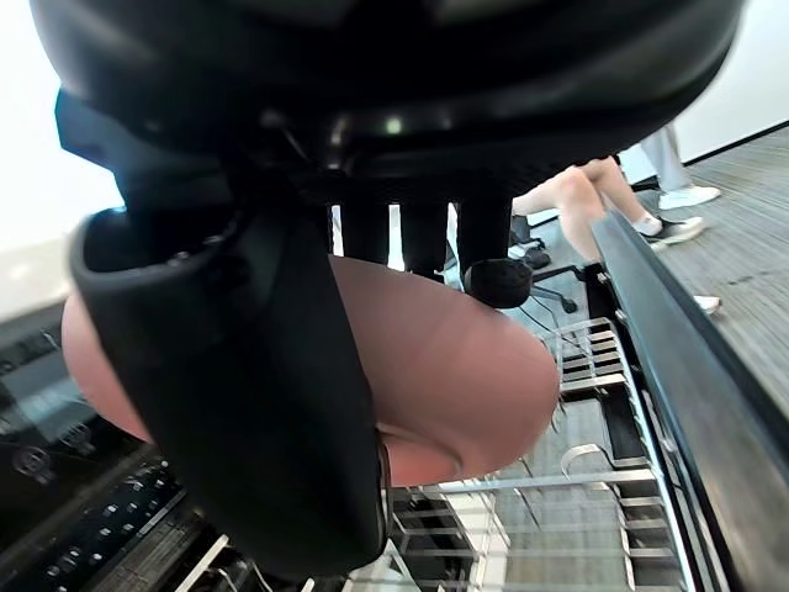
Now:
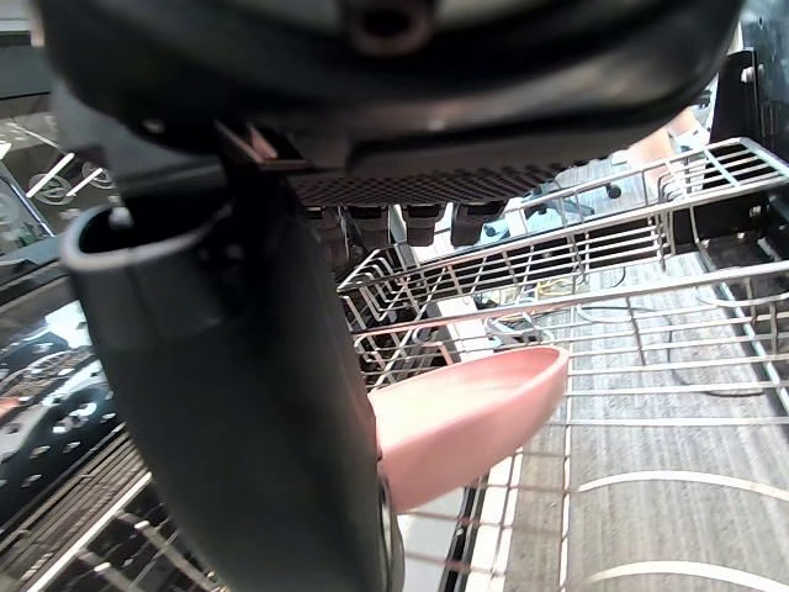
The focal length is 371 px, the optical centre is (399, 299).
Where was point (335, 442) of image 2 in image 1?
on the gripper
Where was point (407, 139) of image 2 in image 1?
on the gripper
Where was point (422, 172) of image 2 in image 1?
on the gripper
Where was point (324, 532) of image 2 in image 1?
on the gripper
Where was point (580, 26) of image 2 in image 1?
on the gripper
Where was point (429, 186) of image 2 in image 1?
on the gripper
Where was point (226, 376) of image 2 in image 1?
on the gripper
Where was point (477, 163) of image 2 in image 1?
on the gripper
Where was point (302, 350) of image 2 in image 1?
on the gripper
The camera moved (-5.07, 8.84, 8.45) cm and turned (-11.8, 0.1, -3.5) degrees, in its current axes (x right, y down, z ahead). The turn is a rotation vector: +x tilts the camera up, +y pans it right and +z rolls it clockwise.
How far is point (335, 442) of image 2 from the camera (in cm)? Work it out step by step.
Match in image 1: it moves with the camera, so can't triangulate
Depth ≈ 6.3 cm
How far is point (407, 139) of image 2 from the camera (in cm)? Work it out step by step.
Match in image 1: it moves with the camera, so can't triangulate
Depth ≈ 6.1 cm
